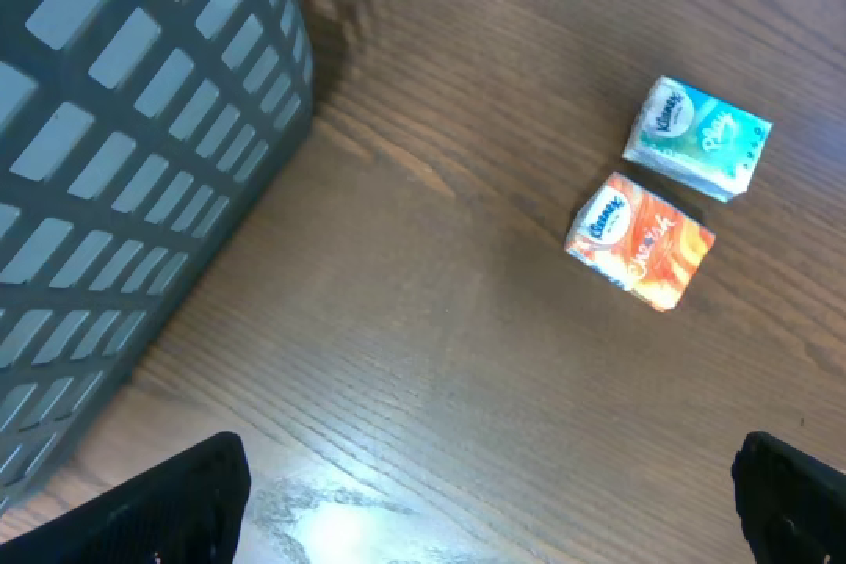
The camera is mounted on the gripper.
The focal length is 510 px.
[INFO] the teal pack near (696, 140) breadth: 0.052m
[INFO] the orange pack near (633, 240) width estimate: 0.074m
[INFO] object length the teal pack near (696, 140): 0.075m
